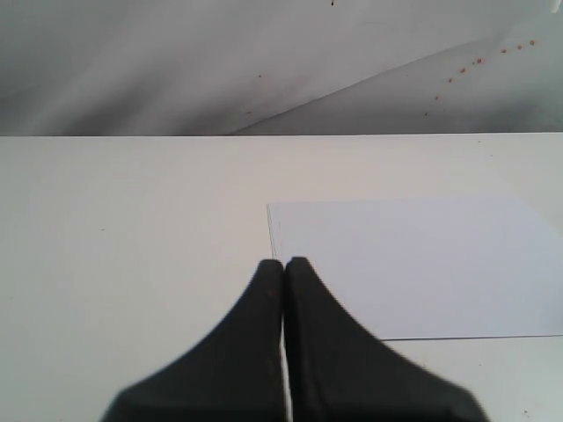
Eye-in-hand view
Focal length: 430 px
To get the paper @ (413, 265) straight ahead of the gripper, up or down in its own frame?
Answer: down
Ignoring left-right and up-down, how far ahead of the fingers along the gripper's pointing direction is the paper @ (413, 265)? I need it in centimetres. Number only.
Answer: 30.3
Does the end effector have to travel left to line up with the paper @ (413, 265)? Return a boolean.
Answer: False
